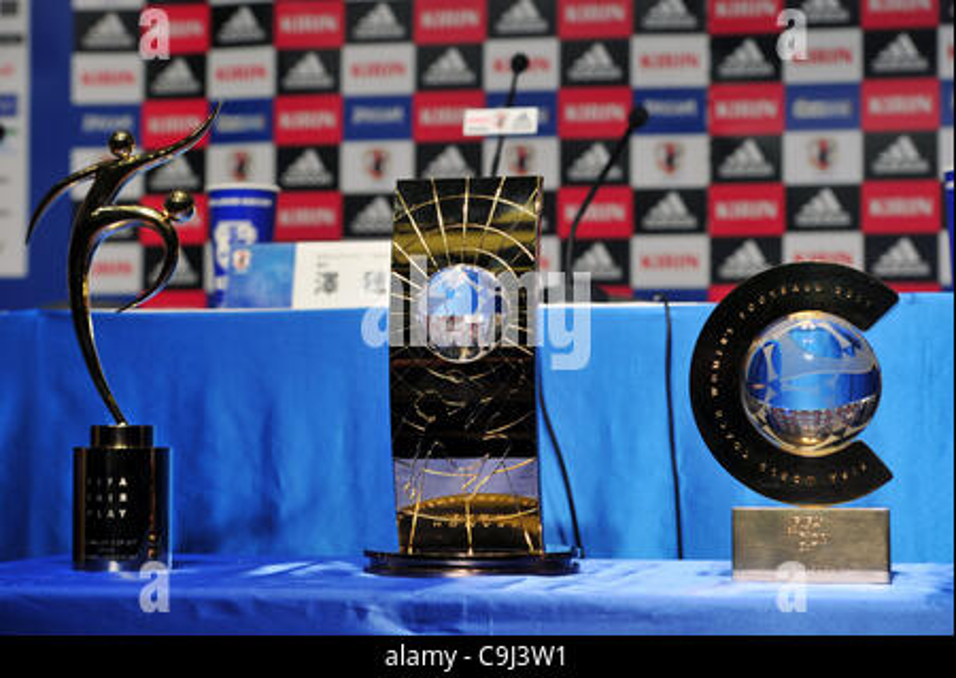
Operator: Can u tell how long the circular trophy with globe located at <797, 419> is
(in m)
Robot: 0.25
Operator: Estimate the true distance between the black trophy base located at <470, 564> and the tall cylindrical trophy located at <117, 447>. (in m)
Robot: 0.31
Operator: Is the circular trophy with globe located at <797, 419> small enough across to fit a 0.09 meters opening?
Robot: No.
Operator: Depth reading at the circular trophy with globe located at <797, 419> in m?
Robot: 1.46
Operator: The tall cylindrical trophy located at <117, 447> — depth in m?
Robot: 1.54
